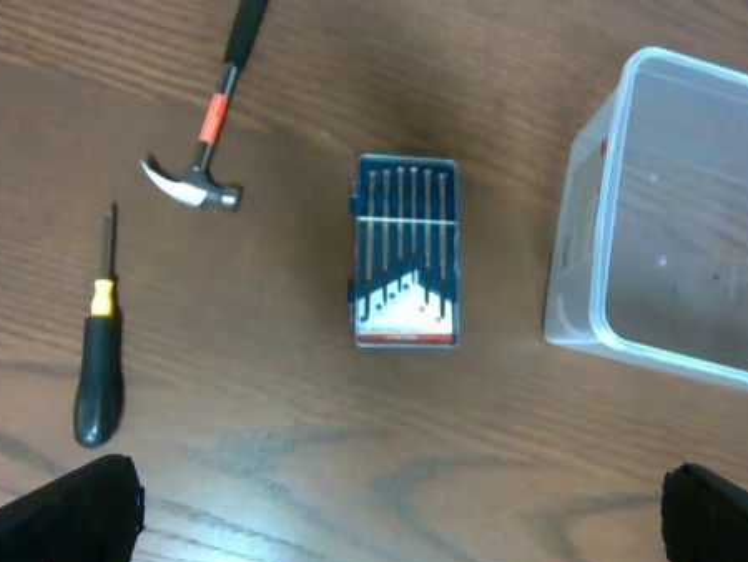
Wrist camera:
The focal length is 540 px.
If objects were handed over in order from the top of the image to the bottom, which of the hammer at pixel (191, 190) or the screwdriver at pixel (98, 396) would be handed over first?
The hammer
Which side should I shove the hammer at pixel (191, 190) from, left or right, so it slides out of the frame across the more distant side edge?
Left
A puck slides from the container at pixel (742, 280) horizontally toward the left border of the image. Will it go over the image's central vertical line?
Yes
